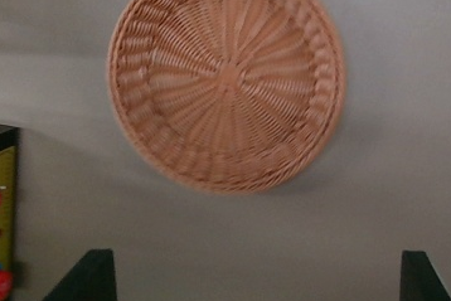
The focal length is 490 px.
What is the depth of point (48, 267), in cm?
70.9
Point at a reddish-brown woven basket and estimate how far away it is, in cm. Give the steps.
Location: (227, 73)
Opposite edges: (107, 73), (345, 73)
Apparent size = 345 - 107 = 238 px
Actual size: about 29.1 cm
Distance from the camera = focal length * actual size / apparent size = 490 * 29.1 / 238 = 59.9 cm
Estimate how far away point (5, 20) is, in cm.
64.4
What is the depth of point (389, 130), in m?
0.653
